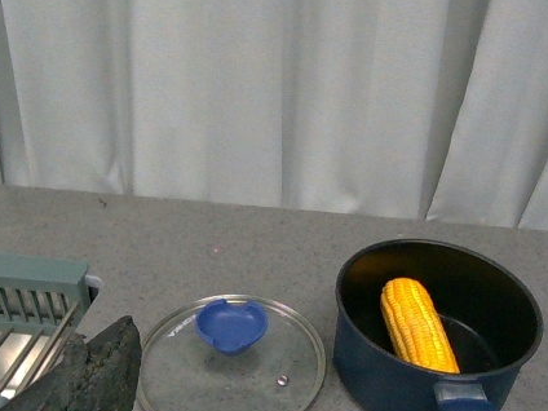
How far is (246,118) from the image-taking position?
0.650 metres

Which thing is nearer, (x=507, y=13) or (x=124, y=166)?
(x=507, y=13)

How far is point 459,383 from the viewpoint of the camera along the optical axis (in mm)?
349

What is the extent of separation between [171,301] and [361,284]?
0.203 m

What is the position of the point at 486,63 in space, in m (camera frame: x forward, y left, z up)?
(0.573, -0.238, 0.158)

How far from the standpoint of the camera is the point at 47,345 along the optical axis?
21.53 inches

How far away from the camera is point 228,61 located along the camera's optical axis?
616mm

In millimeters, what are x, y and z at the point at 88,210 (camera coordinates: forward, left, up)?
(700, 246, -7)

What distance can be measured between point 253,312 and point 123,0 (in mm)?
400

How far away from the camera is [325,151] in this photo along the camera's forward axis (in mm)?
676

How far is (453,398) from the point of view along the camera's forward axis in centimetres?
34.1

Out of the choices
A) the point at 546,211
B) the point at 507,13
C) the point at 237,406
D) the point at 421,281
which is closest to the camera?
the point at 237,406

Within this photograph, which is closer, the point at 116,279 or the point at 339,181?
the point at 116,279

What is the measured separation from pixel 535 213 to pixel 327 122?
12.18 inches

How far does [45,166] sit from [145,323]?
1.095 feet

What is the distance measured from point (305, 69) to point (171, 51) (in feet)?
0.525

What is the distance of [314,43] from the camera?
24.07 inches

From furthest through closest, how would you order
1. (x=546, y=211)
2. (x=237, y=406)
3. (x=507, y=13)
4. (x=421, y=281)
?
(x=546, y=211), (x=507, y=13), (x=421, y=281), (x=237, y=406)

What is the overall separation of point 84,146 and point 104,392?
674 millimetres

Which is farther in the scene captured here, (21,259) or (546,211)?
(546,211)

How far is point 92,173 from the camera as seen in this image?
72.8 centimetres

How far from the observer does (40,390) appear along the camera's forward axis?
0.246 feet

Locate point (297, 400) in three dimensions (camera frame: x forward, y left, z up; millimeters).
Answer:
(431, -20, -167)
